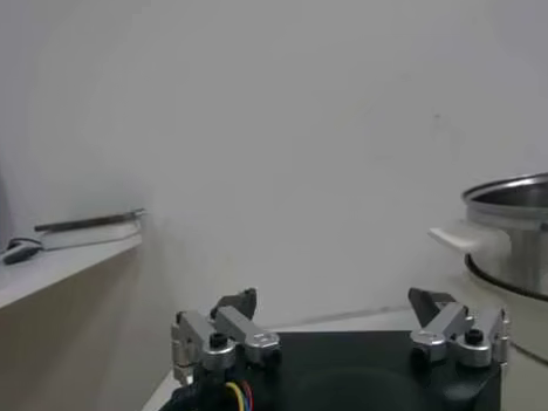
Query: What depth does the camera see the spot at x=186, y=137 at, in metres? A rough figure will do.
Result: It's about 0.65 metres away.
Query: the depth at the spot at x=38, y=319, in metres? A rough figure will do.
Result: The spot at x=38, y=319 sits about 0.72 metres away.
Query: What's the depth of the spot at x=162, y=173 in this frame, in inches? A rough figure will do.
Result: Depth: 26 inches.
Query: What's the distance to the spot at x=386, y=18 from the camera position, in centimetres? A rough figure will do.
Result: About 59 centimetres.
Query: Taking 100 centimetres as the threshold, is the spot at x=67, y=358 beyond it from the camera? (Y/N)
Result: N.
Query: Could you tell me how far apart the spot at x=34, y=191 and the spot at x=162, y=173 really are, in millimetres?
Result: Just about 223 millimetres.
